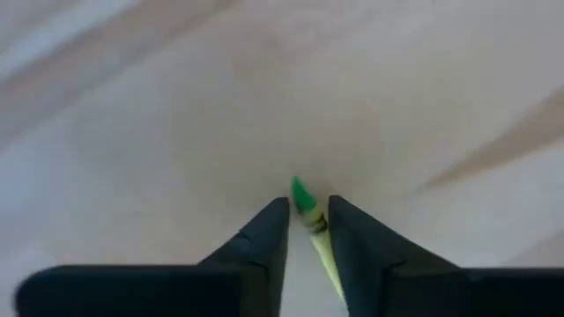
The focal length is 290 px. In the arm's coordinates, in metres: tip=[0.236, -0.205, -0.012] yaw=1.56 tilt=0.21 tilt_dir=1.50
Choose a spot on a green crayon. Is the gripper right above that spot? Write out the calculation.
Green crayon: at (306, 204)
Going straight down, the gripper lands at: (310, 210)
Gap right in the image ≈ -0.004 m
Gap up in the image ≈ 0.007 m
Image right, in the arm's axes = (cos(yaw), sin(yaw)) = (cos(1.56), sin(1.56)) = (0.011, 1.000)
Image up, in the arm's axes = (-sin(yaw), cos(yaw)) = (-1.000, 0.011)
Move = gap right × image right + gap up × image up = -0.004 × (0.011, 1.000) + 0.007 × (-1.000, 0.011) = (-0.007, -0.004) m
New position = tip + move = (0.236, -0.205) + (-0.007, -0.004) = (0.229, -0.209) m
Length of the move = √((-0.007)² + (-0.004)²) = 0.008 m
Lined up (within 0.02 m)? 0.008 < 0.02, so yes
